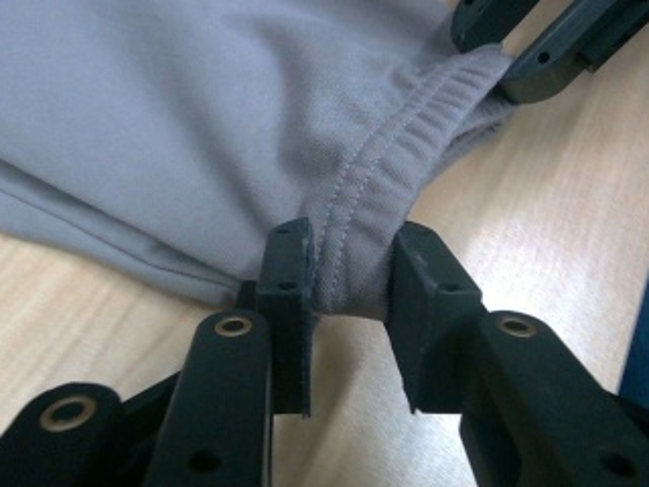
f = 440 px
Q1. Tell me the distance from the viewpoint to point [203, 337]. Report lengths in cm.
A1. That's 6.7 centimeters.

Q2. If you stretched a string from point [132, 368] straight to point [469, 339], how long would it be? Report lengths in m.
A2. They're about 0.094 meters apart.

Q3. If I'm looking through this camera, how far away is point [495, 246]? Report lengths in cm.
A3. That's 14.6 centimeters.

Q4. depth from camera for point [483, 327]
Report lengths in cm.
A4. I'd say 6.9 centimeters.

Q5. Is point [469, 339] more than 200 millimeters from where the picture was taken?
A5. No.

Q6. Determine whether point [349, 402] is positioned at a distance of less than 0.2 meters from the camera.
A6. Yes.

